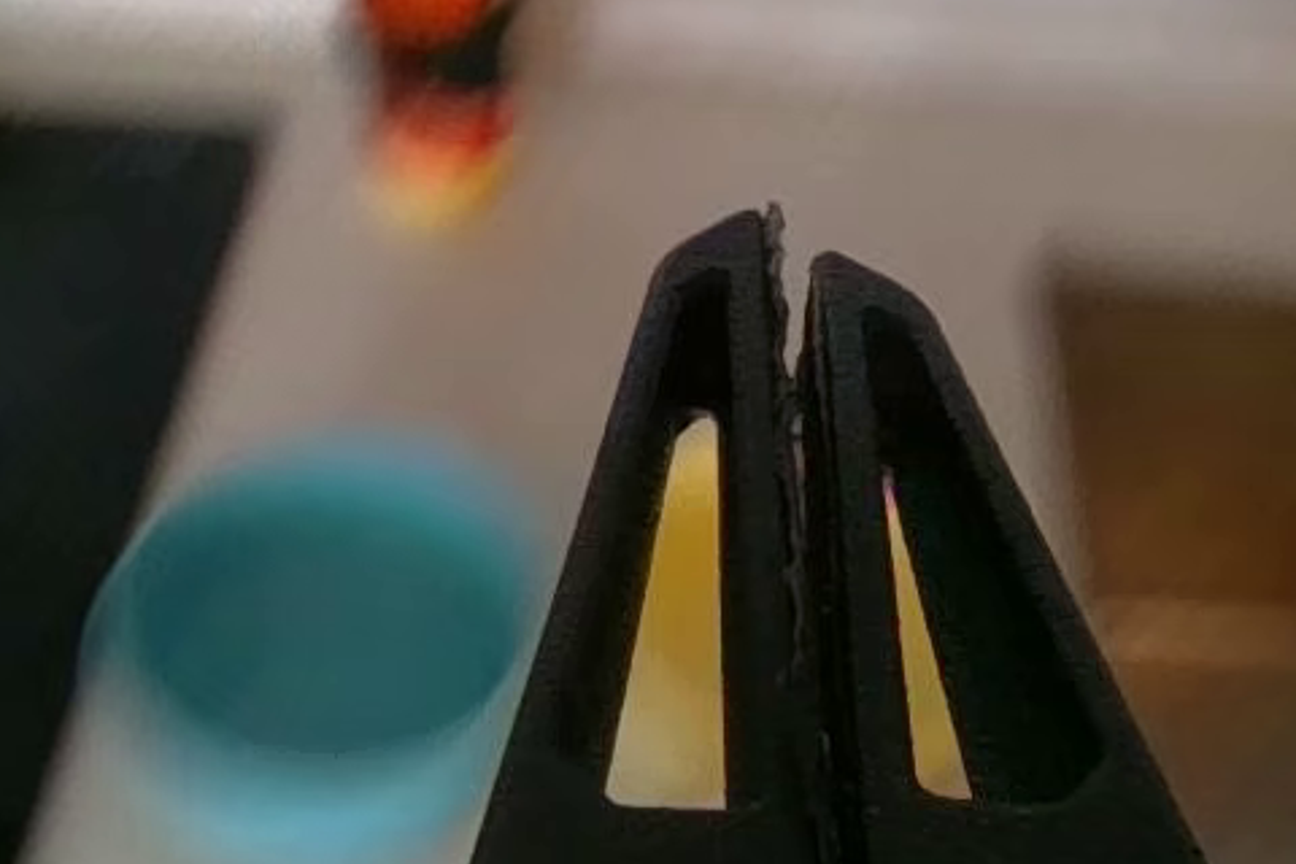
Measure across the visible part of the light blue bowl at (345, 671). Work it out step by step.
Real span ≈ 11.7 cm
Edges: (246, 464), (426, 841)
Span in pixels = √((426 − 246)² + (841 − 464)²) = 418 px
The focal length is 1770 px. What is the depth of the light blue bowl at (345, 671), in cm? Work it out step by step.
Depth = focal length × real span / span in pixels = 1770 × 11.7 / 418 = 49.5 cm
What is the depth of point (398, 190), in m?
0.649
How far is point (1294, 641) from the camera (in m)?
0.801
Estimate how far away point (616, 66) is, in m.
0.722
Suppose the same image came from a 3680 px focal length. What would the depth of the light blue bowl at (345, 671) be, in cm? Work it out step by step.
Depth = focal length × real span / span in pixels = 3680 × 11.7 / 418 = 103.0 cm
